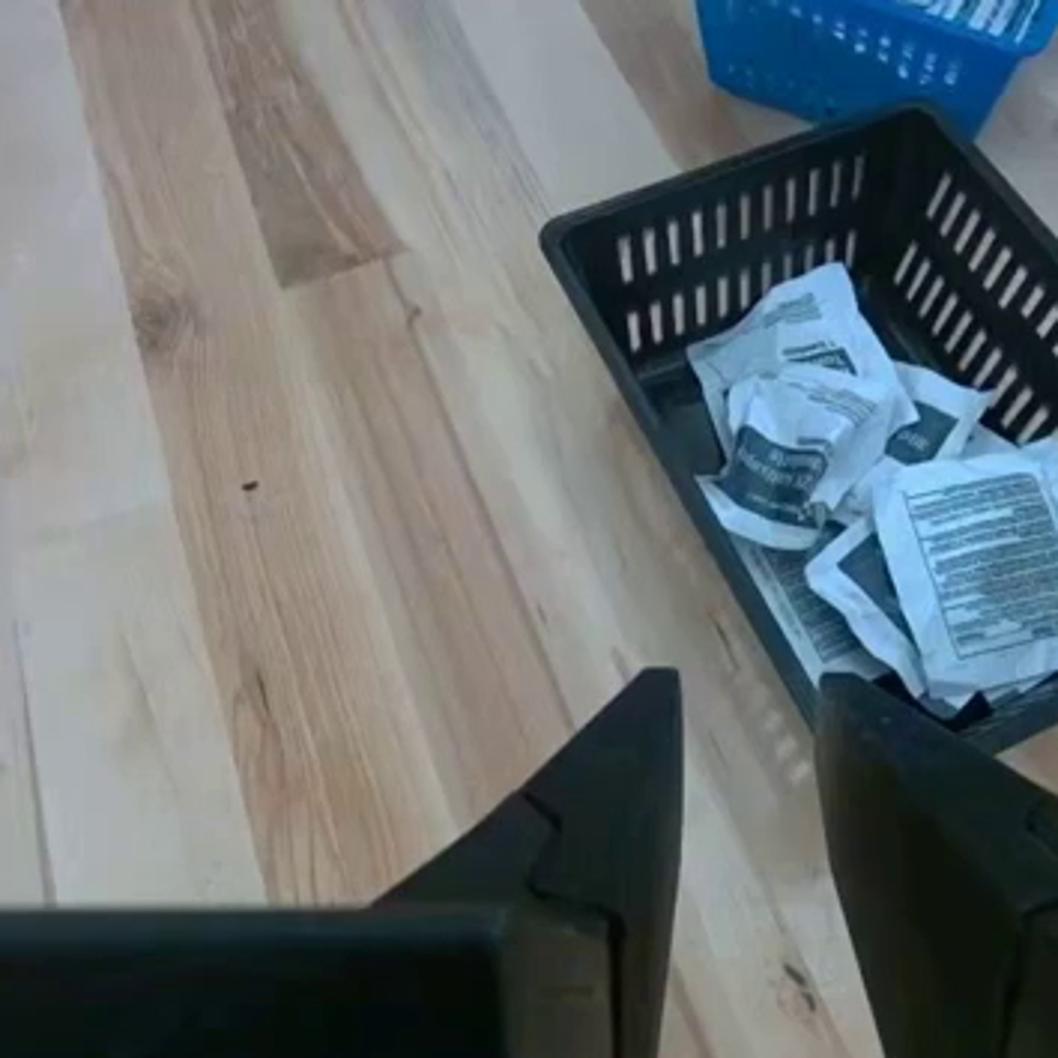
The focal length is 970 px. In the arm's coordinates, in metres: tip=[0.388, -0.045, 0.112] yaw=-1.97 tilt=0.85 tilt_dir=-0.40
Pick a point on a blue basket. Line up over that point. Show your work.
Blue basket: at (826, 58)
Spot straight below the gripper: (705, 881)
Error right in the image ≈ 0.040 m
Error up in the image ≈ 0.235 m
Image right, in the arm's axes = (cos(yaw), sin(yaw)) = (cos(-1.97), sin(-1.97)) = (-0.389, -0.921)
Image up, in the arm's axes = (-sin(yaw), cos(yaw)) = (0.921, -0.389)
Move = error right × image right + error up × image up = 0.040 × (-0.389, -0.921) + 0.235 × (0.921, -0.389) = (0.201, -0.128) m
Goal = tip + move = (0.388, -0.045) + (0.201, -0.128) = (0.589, -0.173) m
Length of the move = √(0.201² + (-0.128)²) = 0.238 m
Lined up already (within 0.02 m)? 0.238 ≥ 0.02, so no
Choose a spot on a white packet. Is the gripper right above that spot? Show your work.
White packet: at (814, 416)
Spot straight below the gripper: (705, 881)
Error right in the image ≈ 0.029 m
Error up in the image ≈ 0.110 m
Image right, in the arm's axes = (cos(yaw), sin(yaw)) = (cos(-1.97), sin(-1.97)) = (-0.389, -0.921)
Image up, in the arm's axes = (-sin(yaw), cos(yaw)) = (0.921, -0.389)
Move = error right × image right + error up × image up = 0.029 × (-0.389, -0.921) + 0.110 × (0.921, -0.389) = (0.090, -0.069) m
Goal = tip + move = (0.388, -0.045) + (0.090, -0.069) = (0.478, -0.114) m
Length of the move = √(0.090² + (-0.069)²) = 0.113 m
Lined up (within 0.02 m)? 0.113 ≥ 0.02, so no
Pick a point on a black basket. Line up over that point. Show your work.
Black basket: at (874, 195)
Spot straight below the gripper: (705, 881)
Error right in the image ≈ 0.048 m
Error up in the image ≈ 0.173 m
Image right, in the arm's axes = (cos(yaw), sin(yaw)) = (cos(-1.97), sin(-1.97)) = (-0.389, -0.921)
Image up, in the arm's axes = (-sin(yaw), cos(yaw)) = (0.921, -0.389)
Move = error right × image right + error up × image up = 0.048 × (-0.389, -0.921) + 0.173 × (0.921, -0.389) = (0.141, -0.112) m
Goal = tip + move = (0.388, -0.045) + (0.141, -0.112) = (0.529, -0.157) m
Length of the move = √(0.141² + (-0.112)²) = 0.180 m
Lined up already (within 0.02 m)? 0.180 ≥ 0.02, so no
